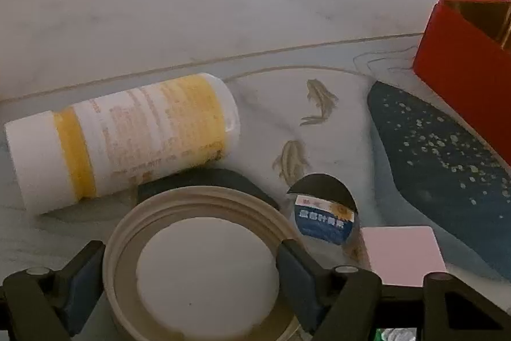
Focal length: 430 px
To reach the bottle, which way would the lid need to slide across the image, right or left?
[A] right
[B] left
B
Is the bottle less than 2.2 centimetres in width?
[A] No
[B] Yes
A
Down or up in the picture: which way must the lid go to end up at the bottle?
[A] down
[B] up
B
